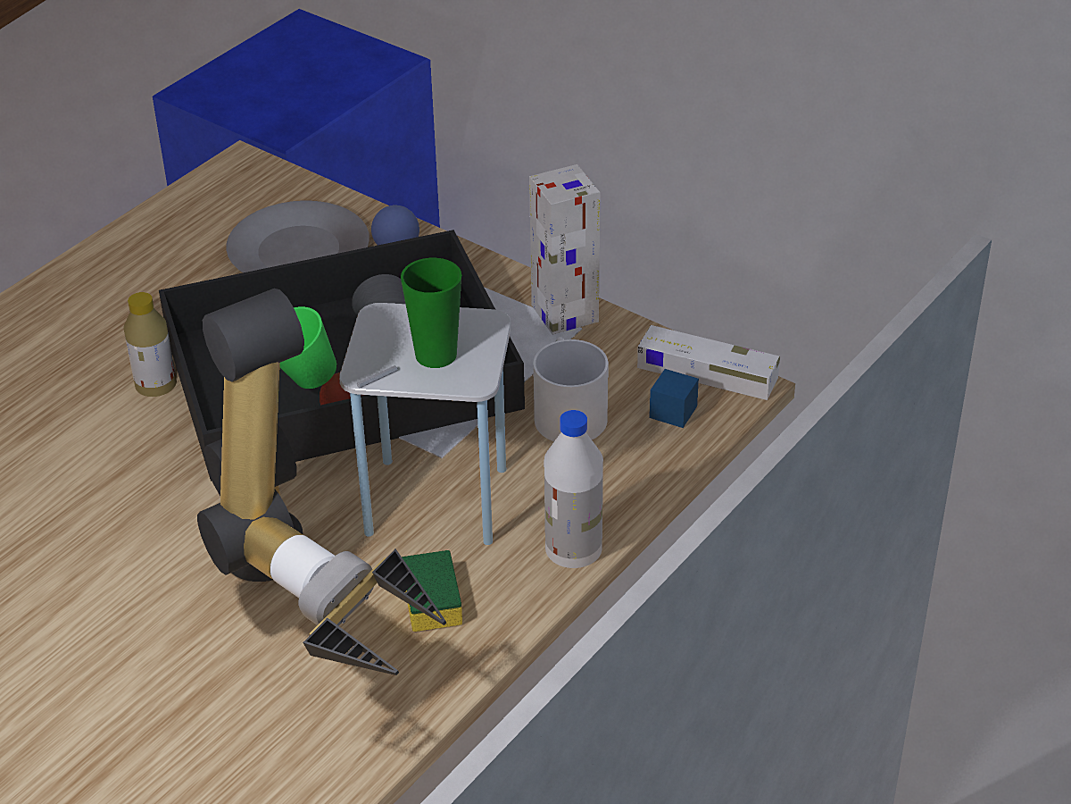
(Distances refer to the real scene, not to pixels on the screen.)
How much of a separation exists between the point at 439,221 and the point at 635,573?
1.050 meters

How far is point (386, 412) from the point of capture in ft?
7.411

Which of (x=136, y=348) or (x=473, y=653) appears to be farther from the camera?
(x=136, y=348)

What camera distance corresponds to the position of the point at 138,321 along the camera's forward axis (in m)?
2.349

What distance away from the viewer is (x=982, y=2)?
15.803 ft

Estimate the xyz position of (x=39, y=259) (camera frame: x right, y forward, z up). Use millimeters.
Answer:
(-1053, 4033, 302)

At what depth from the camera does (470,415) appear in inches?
93.11

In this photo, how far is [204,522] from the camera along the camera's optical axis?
1976 mm

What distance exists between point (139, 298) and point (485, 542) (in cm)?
54.1

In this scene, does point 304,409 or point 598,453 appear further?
point 304,409

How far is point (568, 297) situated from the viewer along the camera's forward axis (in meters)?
2.468

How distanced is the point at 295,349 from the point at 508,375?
0.472 meters

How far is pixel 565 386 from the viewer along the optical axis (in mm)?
2277

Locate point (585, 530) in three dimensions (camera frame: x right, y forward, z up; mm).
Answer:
(57, 2139, -144)

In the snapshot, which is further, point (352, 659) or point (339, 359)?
point (339, 359)

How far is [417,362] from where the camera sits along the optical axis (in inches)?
82.36

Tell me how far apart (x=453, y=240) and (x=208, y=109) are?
124.2 centimetres
